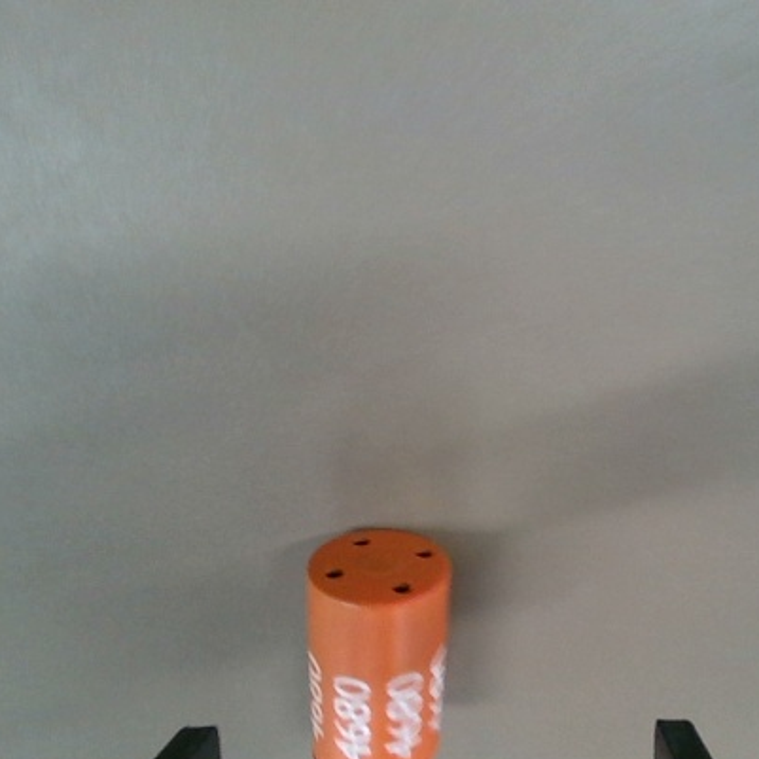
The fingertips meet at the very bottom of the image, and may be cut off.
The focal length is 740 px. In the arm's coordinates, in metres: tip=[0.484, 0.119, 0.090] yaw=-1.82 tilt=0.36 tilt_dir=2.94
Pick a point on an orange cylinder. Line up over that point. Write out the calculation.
Orange cylinder: at (375, 582)
Spot straight below the gripper: (450, 543)
Gap right in the image ~ -0.023 m
Gap up in the image ~ -0.004 m
Image right, in the arm's axes = (cos(yaw), sin(yaw)) = (cos(-1.82), sin(-1.82)) = (-0.247, -0.969)
Image up, in the arm's axes = (-sin(yaw), cos(yaw)) = (0.969, -0.247)
Move = gap right * image right + gap up * image up = -0.023 * (-0.247, -0.969) + (-0.004) * (0.969, -0.247) = (0.002, 0.023) m
Goal = tip + move = (0.484, 0.119) + (0.002, 0.023) = (0.486, 0.142) m
Length of the move = sqrt(0.002**2 + 0.023**2) = 0.023 m
Lined up to begin with (within 0.02 m)? 0.023 >= 0.02, so no
